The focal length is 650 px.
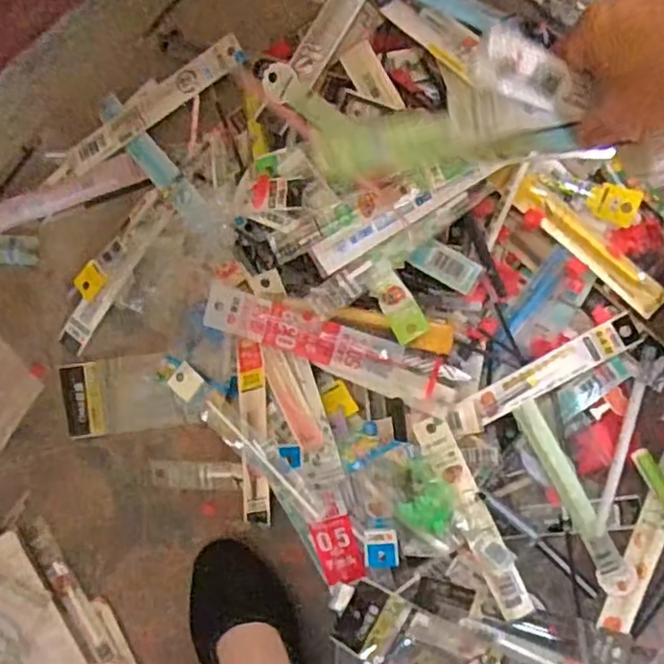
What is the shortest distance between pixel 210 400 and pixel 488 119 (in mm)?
332

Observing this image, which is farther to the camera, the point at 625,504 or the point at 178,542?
the point at 178,542

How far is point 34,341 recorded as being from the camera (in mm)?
611

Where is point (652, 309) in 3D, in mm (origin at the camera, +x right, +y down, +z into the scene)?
(244, -17, 494)

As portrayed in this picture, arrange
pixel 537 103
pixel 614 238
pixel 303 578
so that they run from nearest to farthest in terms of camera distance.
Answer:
1. pixel 537 103
2. pixel 614 238
3. pixel 303 578

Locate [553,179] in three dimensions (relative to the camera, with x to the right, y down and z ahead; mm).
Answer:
(169, -117, 498)

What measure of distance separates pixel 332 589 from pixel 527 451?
0.648 ft

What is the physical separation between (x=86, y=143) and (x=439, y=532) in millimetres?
449

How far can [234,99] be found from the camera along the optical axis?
1.829ft

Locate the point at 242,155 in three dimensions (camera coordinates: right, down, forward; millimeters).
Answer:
(-75, -149, 554)

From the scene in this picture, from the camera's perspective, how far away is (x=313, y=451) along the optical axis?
1.733 ft

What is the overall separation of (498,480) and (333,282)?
0.203 meters

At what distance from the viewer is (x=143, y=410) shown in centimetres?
58.3

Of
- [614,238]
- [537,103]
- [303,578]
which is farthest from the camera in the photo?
[303,578]

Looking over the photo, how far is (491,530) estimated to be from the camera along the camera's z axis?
51.0cm

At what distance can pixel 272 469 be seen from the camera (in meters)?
0.536

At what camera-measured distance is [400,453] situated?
509mm

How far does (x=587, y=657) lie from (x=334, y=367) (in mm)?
308

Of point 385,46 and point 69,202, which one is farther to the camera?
point 69,202

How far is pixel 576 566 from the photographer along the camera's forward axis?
52.1 centimetres

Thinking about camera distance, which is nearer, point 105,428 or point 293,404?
point 293,404

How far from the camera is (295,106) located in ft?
1.690

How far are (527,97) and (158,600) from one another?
50.8 centimetres
